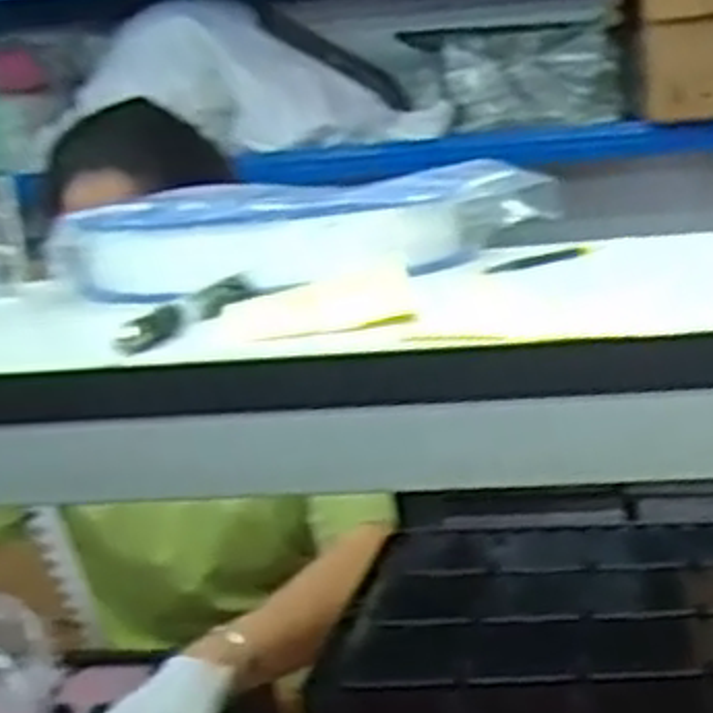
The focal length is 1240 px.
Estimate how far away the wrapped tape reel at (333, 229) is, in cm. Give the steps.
Edges: (48, 255), (557, 206)
True size ≈ 27.4 cm
Size in pixels = √((557 - 48)² + (255 - 206)²) = 511 px
Depth = focal length · true size / size in pixels = 1240 · 27.4 / 511 = 66.5 cm
